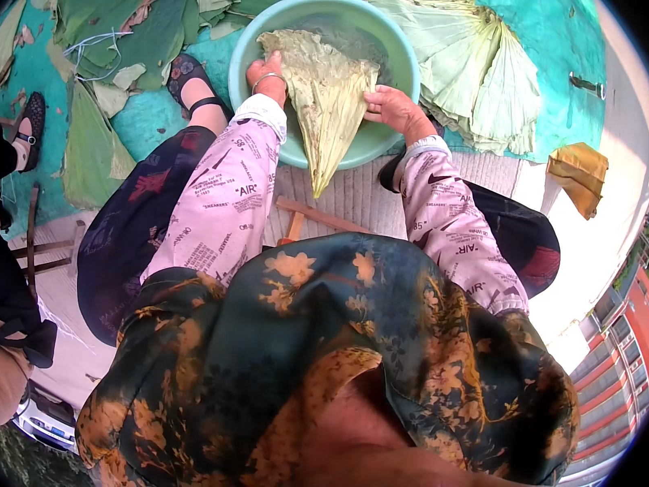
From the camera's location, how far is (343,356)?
13.8cm

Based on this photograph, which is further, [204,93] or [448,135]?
[448,135]

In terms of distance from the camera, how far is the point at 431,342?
17.6 cm

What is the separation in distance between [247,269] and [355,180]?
478 mm

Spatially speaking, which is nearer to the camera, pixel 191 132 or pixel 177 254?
pixel 177 254

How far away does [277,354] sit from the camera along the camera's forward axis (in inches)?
5.95

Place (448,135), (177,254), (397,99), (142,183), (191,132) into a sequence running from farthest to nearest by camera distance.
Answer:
(448,135) > (397,99) > (191,132) > (142,183) > (177,254)

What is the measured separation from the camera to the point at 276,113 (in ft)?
1.009

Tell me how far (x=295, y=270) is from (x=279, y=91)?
0.971ft

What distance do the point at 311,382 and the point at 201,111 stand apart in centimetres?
43.3

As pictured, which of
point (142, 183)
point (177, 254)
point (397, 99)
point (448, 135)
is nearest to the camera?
point (177, 254)

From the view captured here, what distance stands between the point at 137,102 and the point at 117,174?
16.3 cm

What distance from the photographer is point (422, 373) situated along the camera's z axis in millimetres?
161

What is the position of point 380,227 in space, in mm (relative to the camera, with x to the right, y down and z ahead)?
(167, -47, 725)

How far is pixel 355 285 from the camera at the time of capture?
21.5 centimetres

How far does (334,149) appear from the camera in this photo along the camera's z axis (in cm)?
44.1

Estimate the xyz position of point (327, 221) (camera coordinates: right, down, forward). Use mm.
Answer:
(9, -56, 644)

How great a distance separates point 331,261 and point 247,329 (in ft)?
0.290

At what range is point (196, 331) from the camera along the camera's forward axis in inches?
4.98

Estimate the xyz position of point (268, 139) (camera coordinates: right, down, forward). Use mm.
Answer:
(-71, -136, 298)

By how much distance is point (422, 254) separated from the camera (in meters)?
0.223

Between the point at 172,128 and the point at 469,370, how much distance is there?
615 mm

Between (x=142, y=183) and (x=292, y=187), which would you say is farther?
(x=292, y=187)
